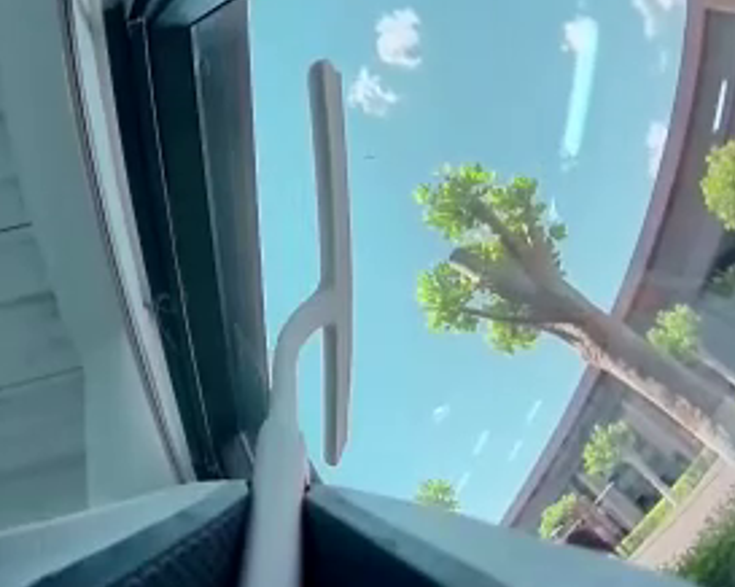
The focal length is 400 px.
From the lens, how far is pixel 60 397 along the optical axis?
4.796 ft

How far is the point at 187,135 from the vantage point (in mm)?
438

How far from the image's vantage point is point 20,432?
1.409 m

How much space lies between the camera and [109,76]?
37.4 centimetres

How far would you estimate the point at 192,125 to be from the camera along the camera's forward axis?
441 millimetres

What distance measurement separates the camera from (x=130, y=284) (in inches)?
18.93

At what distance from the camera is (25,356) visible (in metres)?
1.301

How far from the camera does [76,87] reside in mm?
329
